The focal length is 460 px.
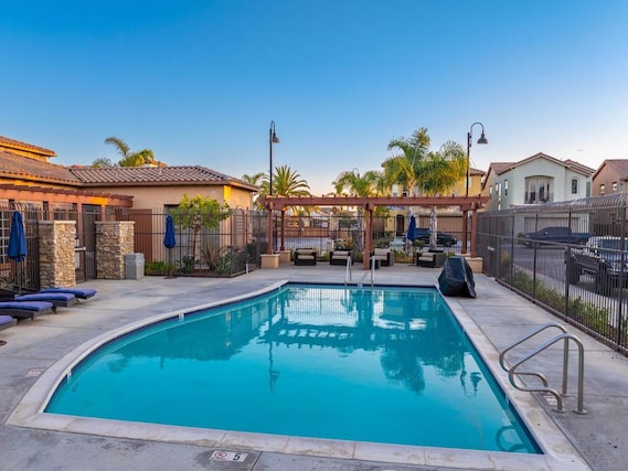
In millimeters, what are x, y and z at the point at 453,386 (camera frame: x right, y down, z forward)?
(2116, 2305, 7050)

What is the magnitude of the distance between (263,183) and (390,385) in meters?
31.9

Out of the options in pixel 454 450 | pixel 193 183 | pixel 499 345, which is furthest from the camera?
pixel 193 183

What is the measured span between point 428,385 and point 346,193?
2994 centimetres

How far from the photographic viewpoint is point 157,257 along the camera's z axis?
1979cm

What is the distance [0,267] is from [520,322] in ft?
47.5

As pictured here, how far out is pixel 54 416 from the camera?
4959 millimetres

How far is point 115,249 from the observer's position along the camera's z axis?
15.8 meters

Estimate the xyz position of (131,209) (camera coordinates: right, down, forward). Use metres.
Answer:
(-8.08, -1.18, 20.04)

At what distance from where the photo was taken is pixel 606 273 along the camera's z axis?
8580 mm

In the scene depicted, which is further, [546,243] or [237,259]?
[237,259]

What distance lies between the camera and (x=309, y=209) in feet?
128

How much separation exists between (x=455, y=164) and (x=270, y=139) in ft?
31.9

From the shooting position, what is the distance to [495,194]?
145 feet

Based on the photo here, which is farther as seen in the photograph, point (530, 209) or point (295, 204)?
point (295, 204)

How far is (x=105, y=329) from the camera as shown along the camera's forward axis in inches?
349

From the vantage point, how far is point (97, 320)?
959cm

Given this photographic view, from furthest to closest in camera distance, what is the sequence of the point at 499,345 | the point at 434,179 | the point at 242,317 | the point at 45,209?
the point at 434,179 → the point at 45,209 → the point at 242,317 → the point at 499,345

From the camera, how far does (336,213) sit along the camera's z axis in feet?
134

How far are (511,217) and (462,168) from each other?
1113cm

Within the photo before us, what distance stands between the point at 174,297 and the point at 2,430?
8.05 m

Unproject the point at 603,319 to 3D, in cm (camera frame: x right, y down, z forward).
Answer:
(528, 153, 854)

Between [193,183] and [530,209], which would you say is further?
[193,183]
